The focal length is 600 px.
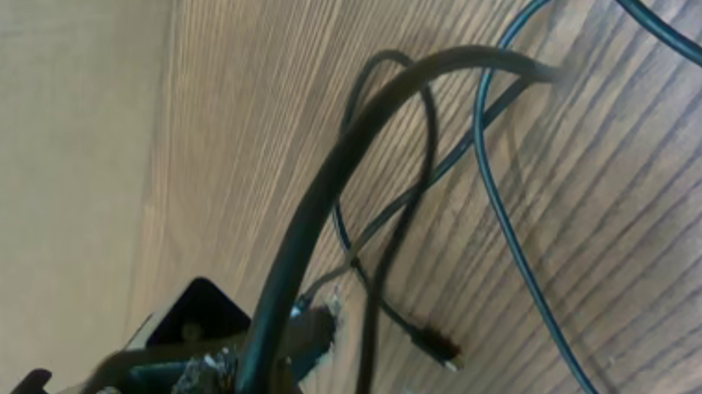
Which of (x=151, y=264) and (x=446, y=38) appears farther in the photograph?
(x=151, y=264)

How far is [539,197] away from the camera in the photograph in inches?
10.43

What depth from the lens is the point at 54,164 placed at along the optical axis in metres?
0.495

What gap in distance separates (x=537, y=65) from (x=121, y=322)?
0.700 metres

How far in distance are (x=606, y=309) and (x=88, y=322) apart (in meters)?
0.655

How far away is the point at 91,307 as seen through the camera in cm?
71.4

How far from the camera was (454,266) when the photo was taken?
1.027 feet

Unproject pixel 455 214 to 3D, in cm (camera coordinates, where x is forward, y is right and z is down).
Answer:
(30.1, 4.9, 0.8)

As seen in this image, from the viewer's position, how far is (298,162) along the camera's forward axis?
384 millimetres

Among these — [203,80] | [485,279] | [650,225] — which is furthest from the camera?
[203,80]

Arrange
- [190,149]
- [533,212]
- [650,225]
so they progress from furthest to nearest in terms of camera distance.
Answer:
[190,149] > [533,212] > [650,225]

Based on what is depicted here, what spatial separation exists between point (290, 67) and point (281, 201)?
0.097 meters

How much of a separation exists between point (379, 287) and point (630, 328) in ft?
0.462

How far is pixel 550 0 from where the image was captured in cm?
23.4

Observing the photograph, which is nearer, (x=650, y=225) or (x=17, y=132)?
(x=650, y=225)

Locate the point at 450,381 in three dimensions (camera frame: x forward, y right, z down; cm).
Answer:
(34.3, 5.2, 10.0)

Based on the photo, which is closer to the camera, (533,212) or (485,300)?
(533,212)

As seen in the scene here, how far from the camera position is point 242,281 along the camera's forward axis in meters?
0.492

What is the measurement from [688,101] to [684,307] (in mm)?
75

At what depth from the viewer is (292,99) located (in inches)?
14.44

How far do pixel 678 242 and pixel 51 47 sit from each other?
392 mm

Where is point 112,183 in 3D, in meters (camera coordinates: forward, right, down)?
(0.560, -0.232, -0.013)

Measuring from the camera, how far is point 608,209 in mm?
246
